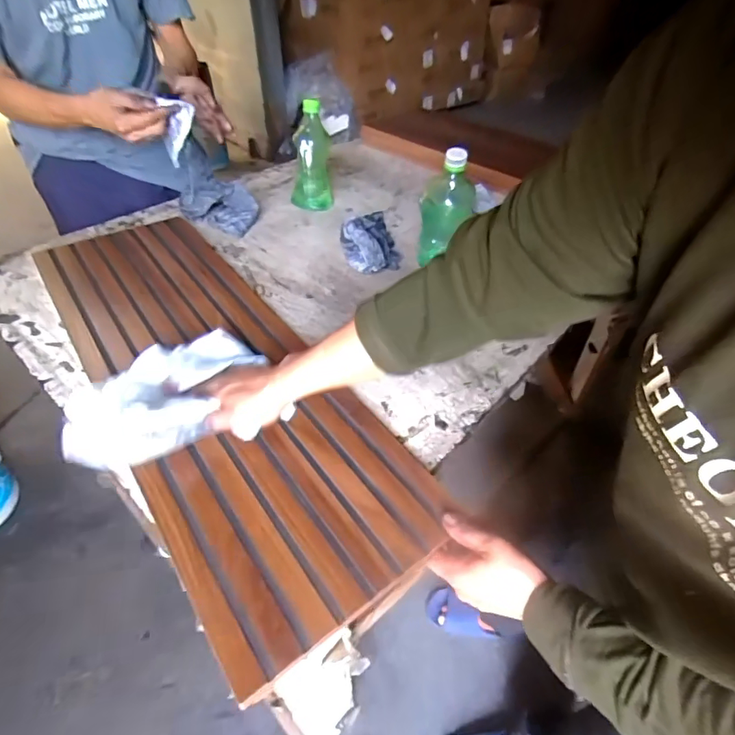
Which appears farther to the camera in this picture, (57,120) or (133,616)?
(133,616)

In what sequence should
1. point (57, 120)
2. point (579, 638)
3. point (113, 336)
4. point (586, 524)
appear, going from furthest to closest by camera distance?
point (586, 524)
point (57, 120)
point (113, 336)
point (579, 638)

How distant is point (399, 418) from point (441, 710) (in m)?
0.852

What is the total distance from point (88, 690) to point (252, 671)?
1.026 meters

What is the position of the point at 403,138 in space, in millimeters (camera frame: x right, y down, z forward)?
(89, -567, 1118)

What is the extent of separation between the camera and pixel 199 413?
48.3 centimetres

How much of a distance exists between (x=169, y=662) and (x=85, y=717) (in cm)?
18.4

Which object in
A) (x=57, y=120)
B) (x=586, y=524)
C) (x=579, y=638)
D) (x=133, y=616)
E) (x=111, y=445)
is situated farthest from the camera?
(x=586, y=524)

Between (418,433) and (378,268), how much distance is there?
0.321 metres

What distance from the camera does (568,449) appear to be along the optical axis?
4.824 feet

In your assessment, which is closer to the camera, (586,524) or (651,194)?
(651,194)

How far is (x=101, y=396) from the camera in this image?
0.517 metres

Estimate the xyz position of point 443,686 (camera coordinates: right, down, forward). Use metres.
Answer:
(0.176, 0.735, 1.037)

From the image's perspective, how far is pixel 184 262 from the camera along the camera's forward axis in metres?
0.758

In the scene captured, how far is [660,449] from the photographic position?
253 mm

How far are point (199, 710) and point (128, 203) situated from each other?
1139mm

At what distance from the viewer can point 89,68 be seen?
902mm

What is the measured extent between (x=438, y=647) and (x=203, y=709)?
0.544 metres

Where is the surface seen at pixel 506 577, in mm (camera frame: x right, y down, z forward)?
(121, 181, 388)

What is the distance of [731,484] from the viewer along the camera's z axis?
21.3 cm

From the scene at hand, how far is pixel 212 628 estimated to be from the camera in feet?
1.194

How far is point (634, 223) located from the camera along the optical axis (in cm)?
23.8

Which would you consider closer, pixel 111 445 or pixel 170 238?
pixel 111 445
